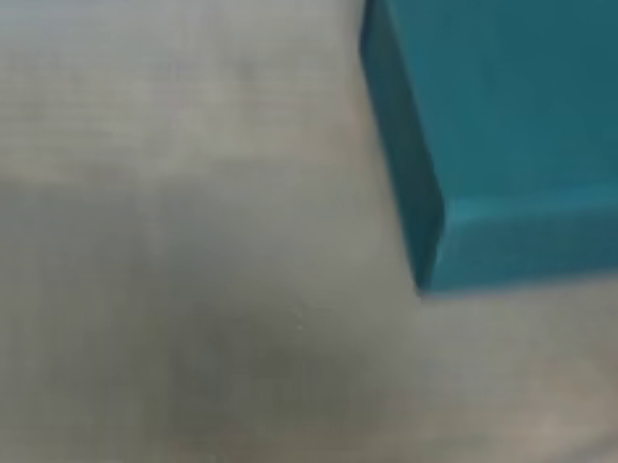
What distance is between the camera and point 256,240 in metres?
0.47

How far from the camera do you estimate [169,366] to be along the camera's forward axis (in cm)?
42.8

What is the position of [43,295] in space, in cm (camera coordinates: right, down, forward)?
(-13.7, 3.4, 44.6)

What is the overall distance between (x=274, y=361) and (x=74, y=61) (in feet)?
0.77

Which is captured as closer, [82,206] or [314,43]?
[82,206]

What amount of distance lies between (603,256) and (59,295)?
285 millimetres

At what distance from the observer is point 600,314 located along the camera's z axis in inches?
17.96

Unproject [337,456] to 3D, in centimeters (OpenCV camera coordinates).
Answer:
(1.4, 10.8, 40.7)

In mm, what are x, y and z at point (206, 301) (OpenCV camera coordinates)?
(-53, 37, 448)

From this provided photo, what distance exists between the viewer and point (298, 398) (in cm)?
42.2

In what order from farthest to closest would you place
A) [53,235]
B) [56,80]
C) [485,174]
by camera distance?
[56,80]
[53,235]
[485,174]

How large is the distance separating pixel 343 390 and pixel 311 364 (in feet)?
0.07

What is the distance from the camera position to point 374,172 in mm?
499

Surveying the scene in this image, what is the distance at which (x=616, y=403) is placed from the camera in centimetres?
42.8

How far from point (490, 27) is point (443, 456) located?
22.2 cm

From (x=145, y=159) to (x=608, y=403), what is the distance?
0.29m

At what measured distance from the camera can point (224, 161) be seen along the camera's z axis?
498 millimetres

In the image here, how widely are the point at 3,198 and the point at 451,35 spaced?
25.7 cm

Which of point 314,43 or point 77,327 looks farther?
point 314,43

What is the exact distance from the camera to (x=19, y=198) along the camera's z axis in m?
0.48

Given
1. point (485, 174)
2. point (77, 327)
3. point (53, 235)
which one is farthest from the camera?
point (53, 235)

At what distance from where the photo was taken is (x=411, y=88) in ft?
1.39

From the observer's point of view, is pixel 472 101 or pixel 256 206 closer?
pixel 472 101
